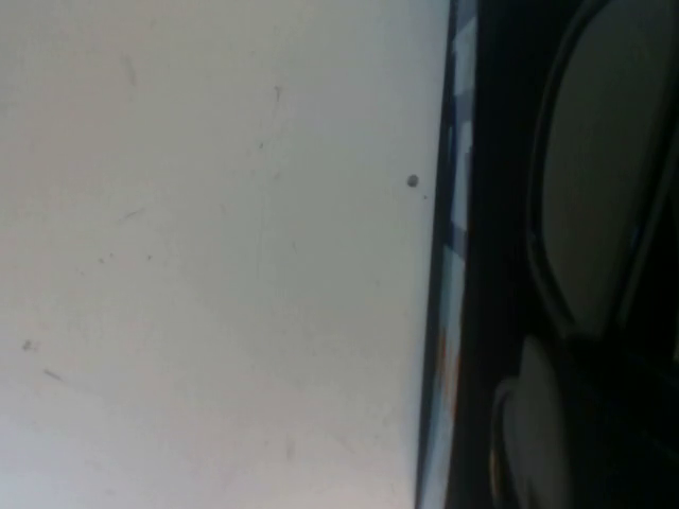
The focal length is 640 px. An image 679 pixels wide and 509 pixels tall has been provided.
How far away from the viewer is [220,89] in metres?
0.194

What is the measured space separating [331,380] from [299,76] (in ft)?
0.308

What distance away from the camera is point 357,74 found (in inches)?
7.53

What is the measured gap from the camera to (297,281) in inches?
7.90

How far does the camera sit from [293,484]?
0.210 metres

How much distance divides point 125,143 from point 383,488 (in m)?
0.135

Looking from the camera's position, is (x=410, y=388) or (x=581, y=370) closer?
(x=581, y=370)

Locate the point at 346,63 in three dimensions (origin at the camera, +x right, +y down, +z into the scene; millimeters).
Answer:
(3, -61, 191)

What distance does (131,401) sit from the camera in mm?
208

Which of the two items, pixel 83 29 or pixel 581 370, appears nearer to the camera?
pixel 581 370

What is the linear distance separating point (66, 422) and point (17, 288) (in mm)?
46

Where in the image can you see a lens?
[604,180]

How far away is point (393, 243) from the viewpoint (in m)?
0.198

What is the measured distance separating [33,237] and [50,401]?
0.053 meters

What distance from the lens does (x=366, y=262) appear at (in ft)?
0.652

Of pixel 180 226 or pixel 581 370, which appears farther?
pixel 180 226

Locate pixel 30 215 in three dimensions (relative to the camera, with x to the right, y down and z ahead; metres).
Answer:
(-0.095, -0.016, 0.201)

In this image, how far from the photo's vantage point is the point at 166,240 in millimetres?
201
